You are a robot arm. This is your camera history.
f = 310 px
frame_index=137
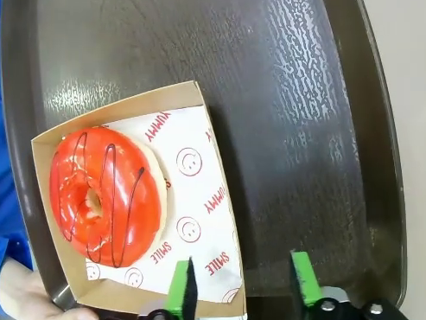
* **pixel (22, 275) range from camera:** 28 cm
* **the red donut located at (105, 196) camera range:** 18 cm
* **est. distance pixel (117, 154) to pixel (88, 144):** 2 cm
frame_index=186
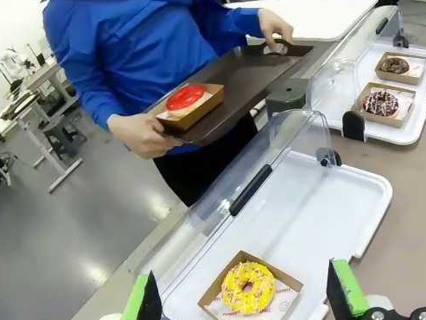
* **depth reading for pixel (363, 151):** 65 cm
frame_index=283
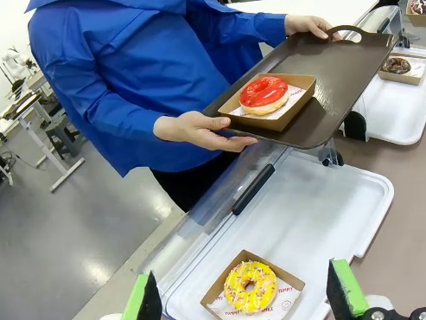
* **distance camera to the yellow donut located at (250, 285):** 50 cm
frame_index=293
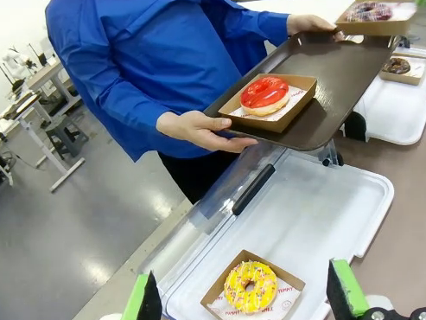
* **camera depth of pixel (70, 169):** 299 cm
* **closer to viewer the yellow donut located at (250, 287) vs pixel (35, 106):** The yellow donut located at (250, 287)
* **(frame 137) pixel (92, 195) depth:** 19 cm
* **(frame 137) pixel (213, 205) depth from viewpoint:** 18 cm
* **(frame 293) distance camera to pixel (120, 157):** 287 cm
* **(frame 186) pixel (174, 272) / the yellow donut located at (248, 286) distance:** 18 cm
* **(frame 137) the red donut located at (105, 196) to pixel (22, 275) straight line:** 20 cm
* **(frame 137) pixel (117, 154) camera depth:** 18 cm
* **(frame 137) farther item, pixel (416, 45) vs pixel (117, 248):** Pixel (416, 45)
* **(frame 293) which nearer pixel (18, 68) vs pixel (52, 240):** Pixel (52, 240)
